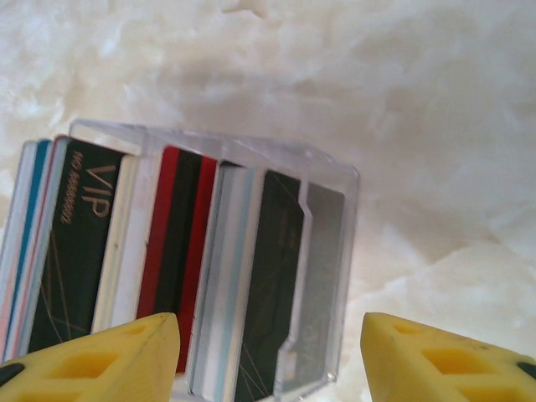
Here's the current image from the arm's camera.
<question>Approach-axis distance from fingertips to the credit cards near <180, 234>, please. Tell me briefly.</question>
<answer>Something like 3.5cm.</answer>
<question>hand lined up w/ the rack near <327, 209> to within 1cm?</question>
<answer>no</answer>
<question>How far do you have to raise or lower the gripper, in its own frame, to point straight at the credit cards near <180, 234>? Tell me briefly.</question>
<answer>Around 1.0cm up, I think.</answer>
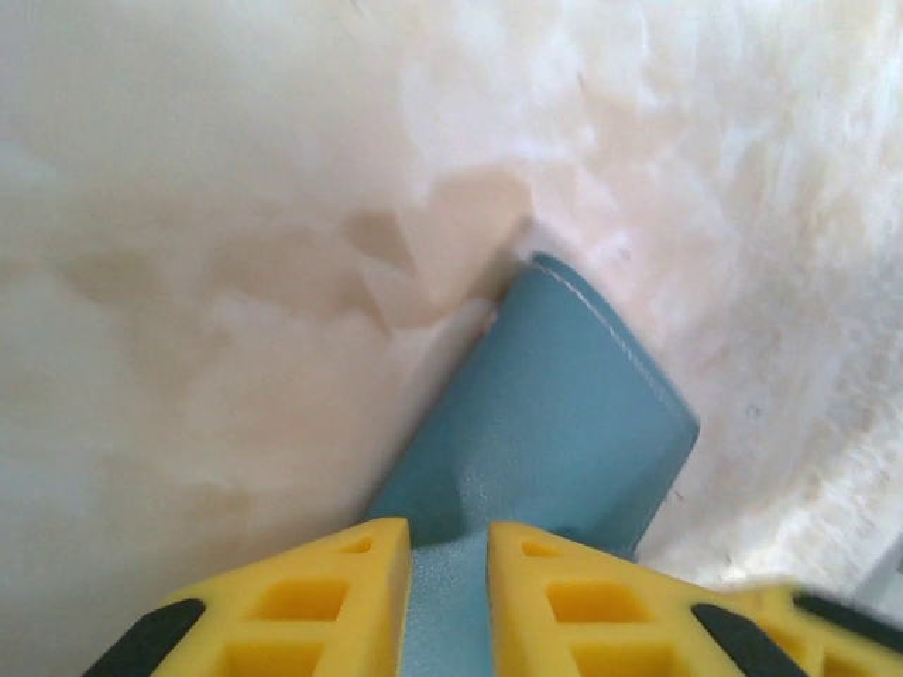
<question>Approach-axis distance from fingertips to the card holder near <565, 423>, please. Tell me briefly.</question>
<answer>Something like 3.3cm.</answer>
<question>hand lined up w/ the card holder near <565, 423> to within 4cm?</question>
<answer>yes</answer>
